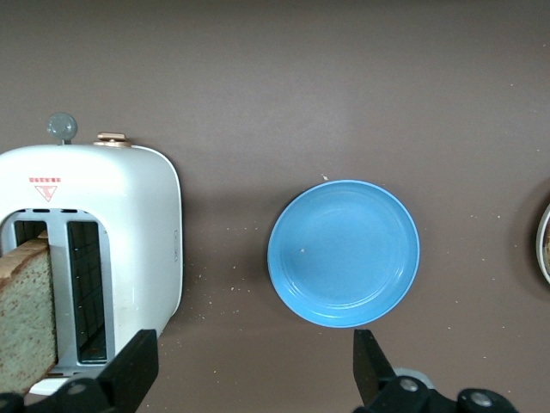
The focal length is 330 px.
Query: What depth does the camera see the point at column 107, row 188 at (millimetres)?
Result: 267 mm
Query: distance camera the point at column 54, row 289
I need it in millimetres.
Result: 282 mm
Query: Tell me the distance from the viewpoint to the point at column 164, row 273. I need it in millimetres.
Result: 350 mm
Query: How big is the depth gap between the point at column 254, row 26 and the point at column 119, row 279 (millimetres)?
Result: 123 mm
